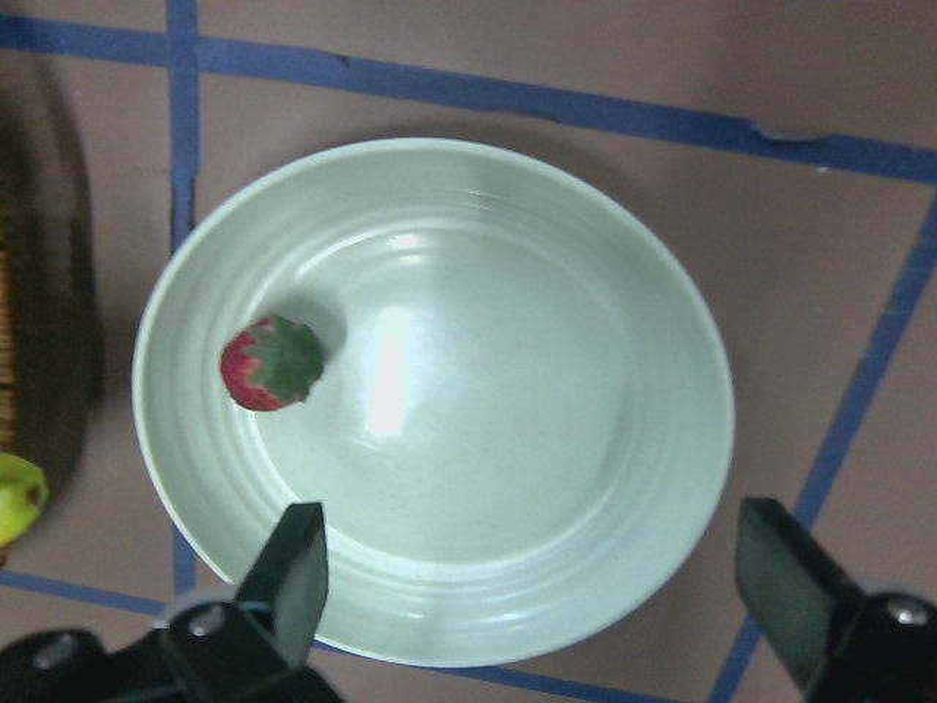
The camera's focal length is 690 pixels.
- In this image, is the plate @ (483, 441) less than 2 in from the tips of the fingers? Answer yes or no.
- no
